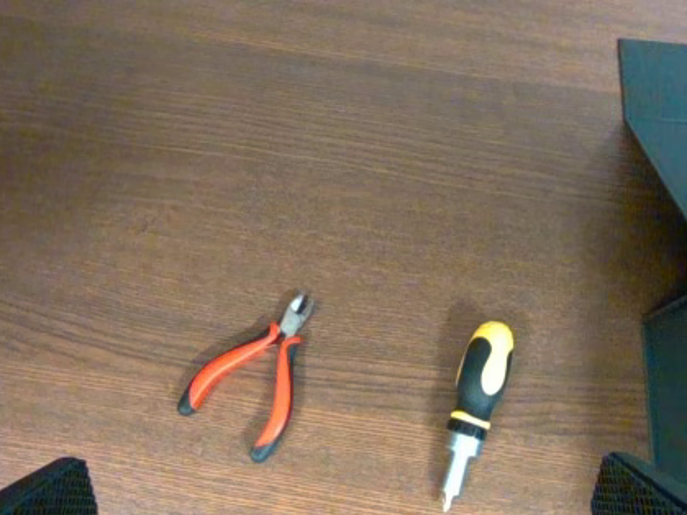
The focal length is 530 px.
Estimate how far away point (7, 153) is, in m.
0.402
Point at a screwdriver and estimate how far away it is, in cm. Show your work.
Pixel: (482, 374)
Endpoints: (449, 508), (495, 322)
Size in the image = √((495 − 449)² + (508 − 322)²) = 192 px
Real size ≈ 11.9 cm
Distance from the camera = focal length × real size / size in the image = 530 × 11.9 / 192 = 32.8 cm
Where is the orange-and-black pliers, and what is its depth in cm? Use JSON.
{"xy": [282, 333], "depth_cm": 35.2}
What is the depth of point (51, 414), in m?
0.343
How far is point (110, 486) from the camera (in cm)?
33.0
